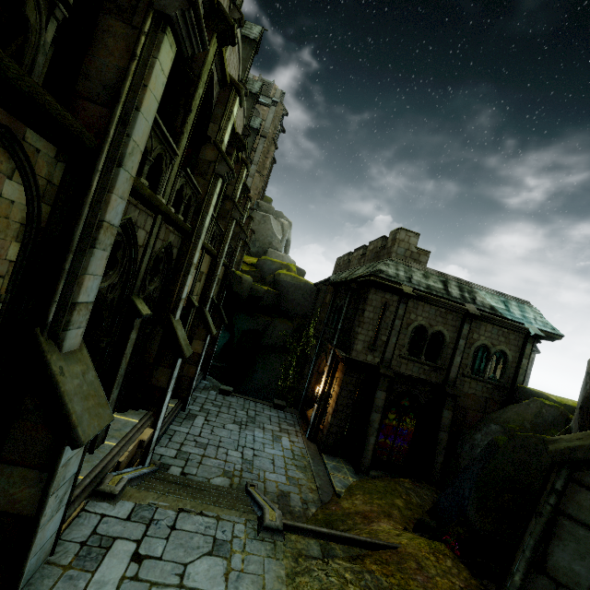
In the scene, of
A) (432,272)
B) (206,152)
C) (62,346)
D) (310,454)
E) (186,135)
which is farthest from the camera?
(432,272)

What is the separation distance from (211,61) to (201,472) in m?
13.8

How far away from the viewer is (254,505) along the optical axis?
27.8ft

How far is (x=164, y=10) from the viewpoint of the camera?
4.46m

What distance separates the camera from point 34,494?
429 cm

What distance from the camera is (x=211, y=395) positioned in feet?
64.5

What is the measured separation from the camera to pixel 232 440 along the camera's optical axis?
1469cm

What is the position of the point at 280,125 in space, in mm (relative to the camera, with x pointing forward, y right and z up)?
(41062, -1989, 23547)

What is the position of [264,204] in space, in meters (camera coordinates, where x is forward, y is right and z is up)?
(37.84, -3.96, 11.65)

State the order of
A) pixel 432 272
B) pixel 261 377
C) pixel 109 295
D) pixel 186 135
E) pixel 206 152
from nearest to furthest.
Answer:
pixel 109 295 → pixel 186 135 → pixel 206 152 → pixel 432 272 → pixel 261 377

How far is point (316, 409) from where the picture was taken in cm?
1719

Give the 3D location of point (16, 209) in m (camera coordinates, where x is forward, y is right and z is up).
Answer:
(3.67, -3.47, 1.06)

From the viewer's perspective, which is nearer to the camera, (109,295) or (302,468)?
(109,295)

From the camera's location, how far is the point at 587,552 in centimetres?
301

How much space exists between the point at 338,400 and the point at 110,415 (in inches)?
490

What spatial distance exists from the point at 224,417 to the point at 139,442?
854 centimetres

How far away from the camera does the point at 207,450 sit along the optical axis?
13.2 meters

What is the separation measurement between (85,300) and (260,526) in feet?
20.9

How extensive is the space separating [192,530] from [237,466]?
22.0 feet

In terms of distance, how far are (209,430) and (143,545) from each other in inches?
379

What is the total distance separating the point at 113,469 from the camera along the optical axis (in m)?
7.49

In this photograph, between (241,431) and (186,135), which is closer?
(186,135)

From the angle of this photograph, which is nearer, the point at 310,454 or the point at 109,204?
the point at 109,204
